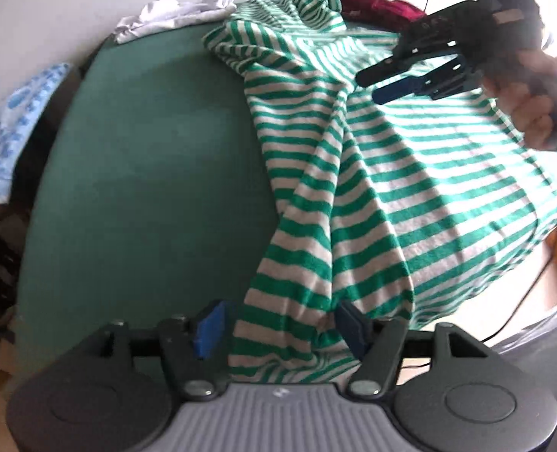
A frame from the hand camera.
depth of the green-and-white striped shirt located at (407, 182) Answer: about 21.2 cm
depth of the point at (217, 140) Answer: about 24.5 cm
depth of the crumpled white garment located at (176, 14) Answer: about 46.1 cm
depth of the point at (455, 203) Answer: about 20.2 cm
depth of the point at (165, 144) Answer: about 24.2 cm
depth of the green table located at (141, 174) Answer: about 22.2 cm
